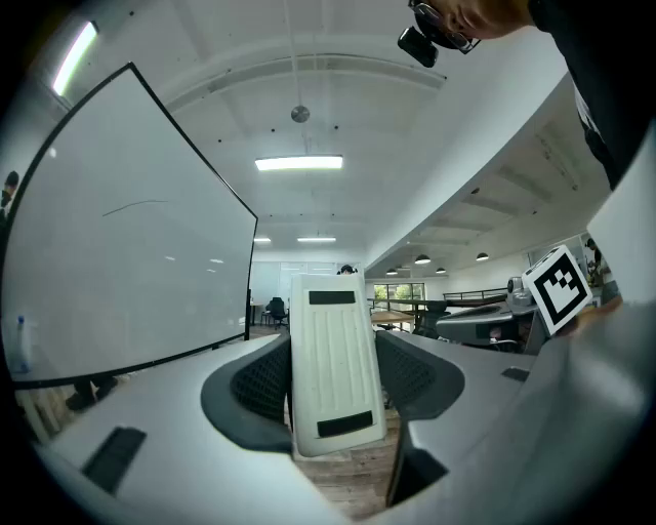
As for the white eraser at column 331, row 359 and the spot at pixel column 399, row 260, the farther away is the spot at pixel column 399, row 260.
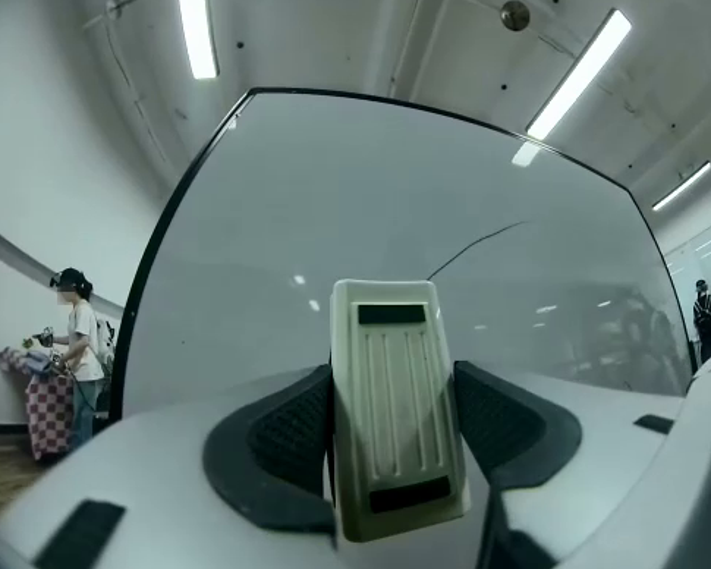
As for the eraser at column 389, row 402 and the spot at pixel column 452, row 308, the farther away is the spot at pixel column 452, row 308.
